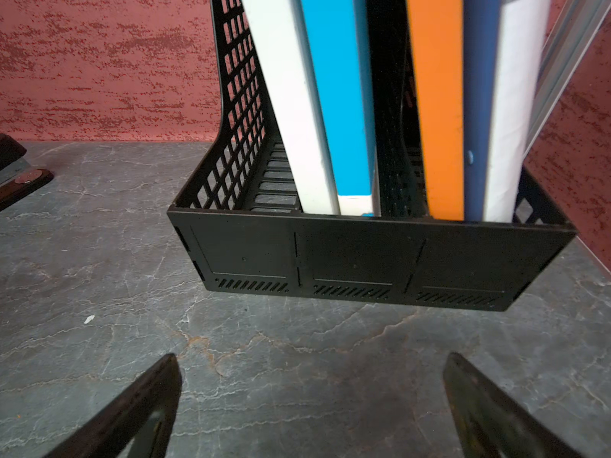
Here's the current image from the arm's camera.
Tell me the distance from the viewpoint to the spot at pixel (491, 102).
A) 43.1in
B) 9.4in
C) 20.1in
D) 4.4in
D) 4.4in
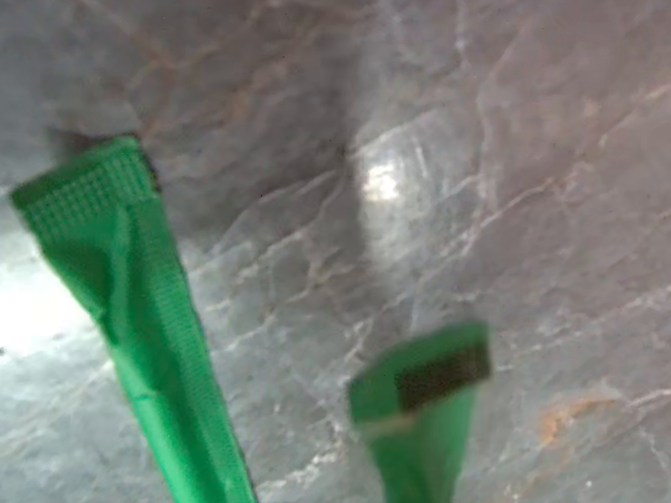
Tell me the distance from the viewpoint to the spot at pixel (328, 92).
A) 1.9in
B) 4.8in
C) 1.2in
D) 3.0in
D) 3.0in
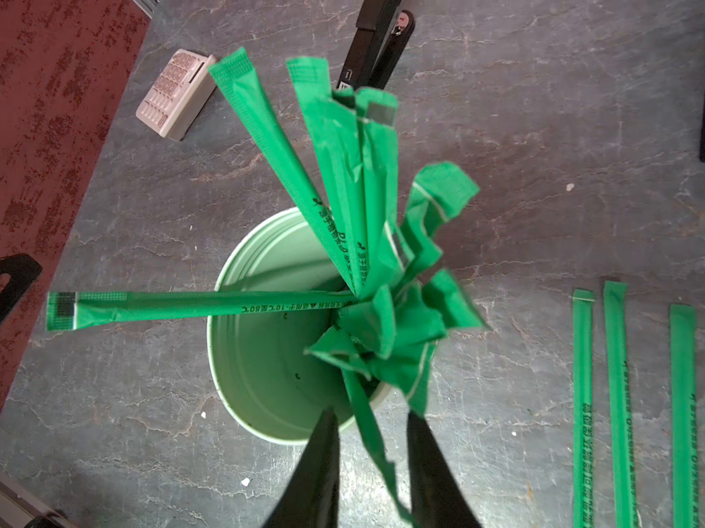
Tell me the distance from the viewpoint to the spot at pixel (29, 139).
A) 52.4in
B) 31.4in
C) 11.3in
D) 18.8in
D) 18.8in
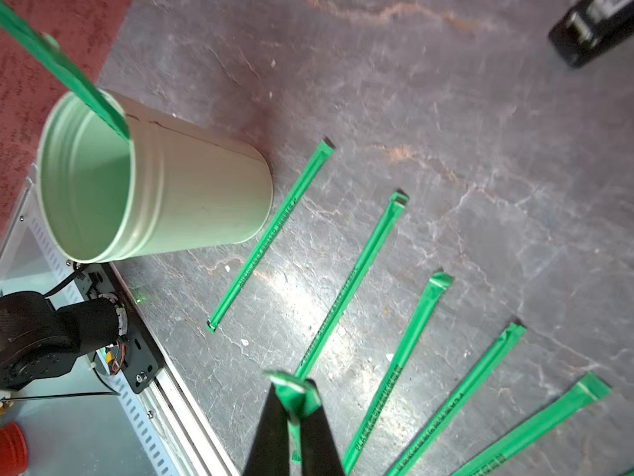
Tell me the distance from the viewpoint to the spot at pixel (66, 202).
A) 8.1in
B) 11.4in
A) 8.1in
